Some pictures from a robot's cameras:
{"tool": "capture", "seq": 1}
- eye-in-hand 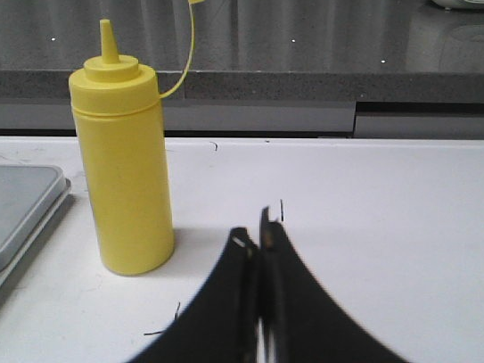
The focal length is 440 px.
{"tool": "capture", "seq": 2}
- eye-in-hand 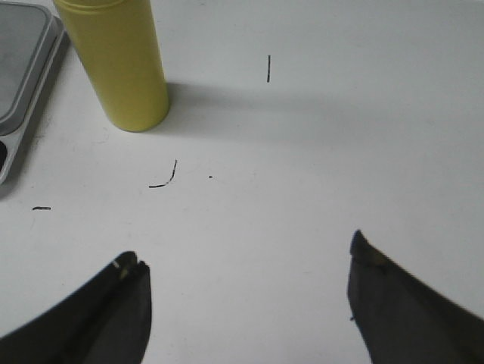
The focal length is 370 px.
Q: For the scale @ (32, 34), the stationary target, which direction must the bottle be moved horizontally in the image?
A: left
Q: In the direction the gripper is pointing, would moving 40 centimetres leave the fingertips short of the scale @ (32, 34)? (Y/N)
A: N
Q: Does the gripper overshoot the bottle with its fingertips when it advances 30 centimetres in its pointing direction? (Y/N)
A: Y
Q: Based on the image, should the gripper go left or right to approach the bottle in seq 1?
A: left
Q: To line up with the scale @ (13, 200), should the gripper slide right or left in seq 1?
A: left
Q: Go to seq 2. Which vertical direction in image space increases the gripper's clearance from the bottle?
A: down
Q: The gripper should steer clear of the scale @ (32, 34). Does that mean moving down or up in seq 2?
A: down
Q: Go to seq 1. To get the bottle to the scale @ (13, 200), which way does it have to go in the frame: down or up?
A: down
